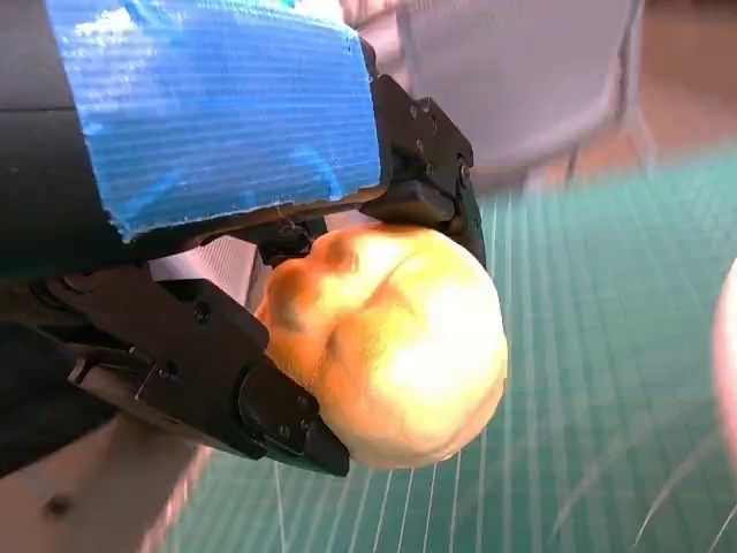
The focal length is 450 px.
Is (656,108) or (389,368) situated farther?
(656,108)

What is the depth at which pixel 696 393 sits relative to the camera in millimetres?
167

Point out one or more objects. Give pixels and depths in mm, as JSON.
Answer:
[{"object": "roll", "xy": [392, 347], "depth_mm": 106}]

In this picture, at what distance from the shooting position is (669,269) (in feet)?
0.719

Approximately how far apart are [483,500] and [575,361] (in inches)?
2.94

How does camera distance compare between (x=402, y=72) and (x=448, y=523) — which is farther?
(x=402, y=72)

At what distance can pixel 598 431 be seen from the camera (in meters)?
0.171

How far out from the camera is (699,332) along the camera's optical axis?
0.186m

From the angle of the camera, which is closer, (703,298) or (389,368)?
(389,368)

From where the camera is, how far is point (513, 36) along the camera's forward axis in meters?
0.721

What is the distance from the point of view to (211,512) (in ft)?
0.691

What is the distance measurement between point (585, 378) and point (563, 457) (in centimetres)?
3.9

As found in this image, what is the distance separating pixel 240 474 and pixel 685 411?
195 millimetres

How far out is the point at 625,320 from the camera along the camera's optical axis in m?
0.206

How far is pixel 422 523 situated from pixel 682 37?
112.96 inches

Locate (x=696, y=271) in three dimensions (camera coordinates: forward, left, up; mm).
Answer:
(212, -156, 4)

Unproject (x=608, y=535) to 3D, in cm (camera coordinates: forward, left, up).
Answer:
(14.3, -7.7, -8.2)

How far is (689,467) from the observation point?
0.490ft
